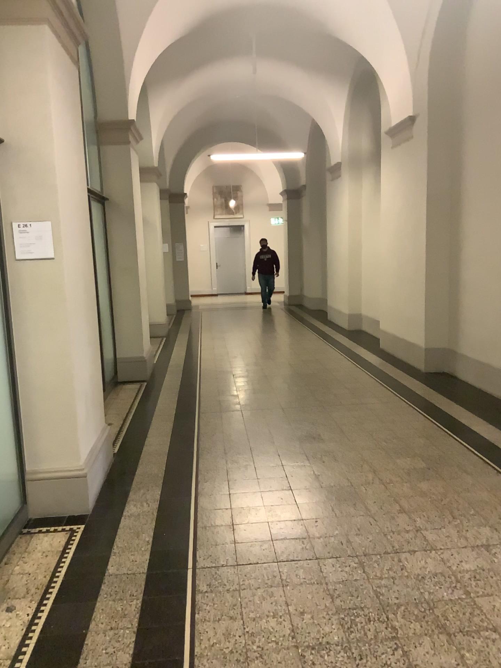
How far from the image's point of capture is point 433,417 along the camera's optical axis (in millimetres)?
4797

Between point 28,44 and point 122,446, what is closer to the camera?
point 28,44

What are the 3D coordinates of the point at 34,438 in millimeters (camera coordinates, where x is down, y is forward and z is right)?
(662, 3291, -1276)

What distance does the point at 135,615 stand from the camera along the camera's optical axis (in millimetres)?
2381

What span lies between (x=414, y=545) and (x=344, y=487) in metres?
0.74

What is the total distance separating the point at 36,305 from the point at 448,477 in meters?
2.79

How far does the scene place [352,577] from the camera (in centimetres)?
260

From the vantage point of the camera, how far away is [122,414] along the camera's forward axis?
15.2ft

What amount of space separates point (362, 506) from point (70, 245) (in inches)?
90.3

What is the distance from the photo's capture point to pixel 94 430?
3.72 m

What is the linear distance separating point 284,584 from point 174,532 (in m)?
0.75

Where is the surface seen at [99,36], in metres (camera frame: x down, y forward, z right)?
(-2.05, 3.92, -1.06)

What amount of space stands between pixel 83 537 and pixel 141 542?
0.34 m

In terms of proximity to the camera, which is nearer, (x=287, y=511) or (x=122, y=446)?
(x=287, y=511)

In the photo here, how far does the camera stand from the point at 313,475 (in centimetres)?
377

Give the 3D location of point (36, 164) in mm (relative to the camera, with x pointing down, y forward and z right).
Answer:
(-899, 3080, -1180)

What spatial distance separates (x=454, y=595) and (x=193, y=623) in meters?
1.14

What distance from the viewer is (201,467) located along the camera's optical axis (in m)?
3.95

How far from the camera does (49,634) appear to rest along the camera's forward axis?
228 centimetres

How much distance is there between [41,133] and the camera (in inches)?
120
